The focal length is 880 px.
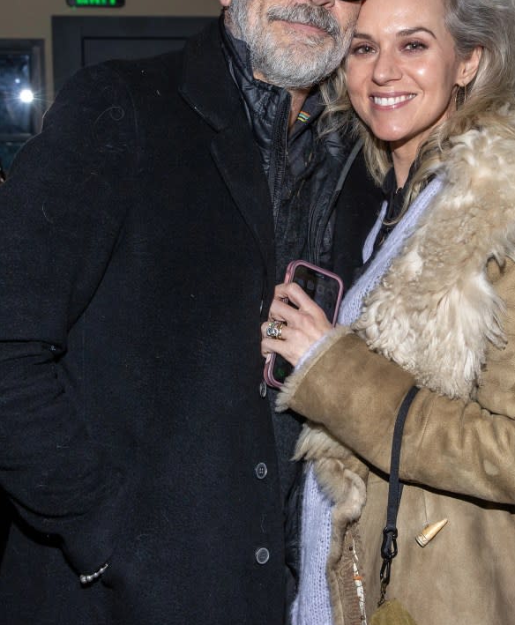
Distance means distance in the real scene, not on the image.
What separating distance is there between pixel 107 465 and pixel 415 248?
0.59 meters

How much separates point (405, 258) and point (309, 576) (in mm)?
600

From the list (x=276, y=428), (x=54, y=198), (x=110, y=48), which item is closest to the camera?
(x=54, y=198)

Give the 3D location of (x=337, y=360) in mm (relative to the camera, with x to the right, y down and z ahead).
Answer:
(132, 78, 1445)

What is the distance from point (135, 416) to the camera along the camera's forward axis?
1397 mm

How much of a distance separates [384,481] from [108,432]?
480 millimetres

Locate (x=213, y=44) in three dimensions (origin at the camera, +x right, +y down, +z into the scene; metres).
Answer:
(-0.08, -0.47, 1.53)

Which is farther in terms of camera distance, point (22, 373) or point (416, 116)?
point (416, 116)

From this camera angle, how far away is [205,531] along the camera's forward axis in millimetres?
1432

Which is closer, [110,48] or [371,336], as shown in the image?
[371,336]

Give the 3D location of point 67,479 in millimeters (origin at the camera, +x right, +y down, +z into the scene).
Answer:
(-279, 245, 1313)

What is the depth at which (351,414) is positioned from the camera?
4.65ft

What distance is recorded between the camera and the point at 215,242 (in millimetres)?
1413

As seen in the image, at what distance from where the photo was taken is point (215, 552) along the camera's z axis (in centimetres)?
144

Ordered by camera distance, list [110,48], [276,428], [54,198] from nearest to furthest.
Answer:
[54,198]
[276,428]
[110,48]

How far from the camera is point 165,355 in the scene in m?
1.39

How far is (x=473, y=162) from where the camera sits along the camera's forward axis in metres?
1.40

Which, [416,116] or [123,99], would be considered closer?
[123,99]

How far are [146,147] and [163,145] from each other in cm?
3

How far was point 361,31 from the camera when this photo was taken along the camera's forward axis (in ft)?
5.48

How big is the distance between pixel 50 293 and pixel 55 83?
210 inches

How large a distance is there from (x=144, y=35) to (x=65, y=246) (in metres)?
5.43

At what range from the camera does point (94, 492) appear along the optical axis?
52.7 inches
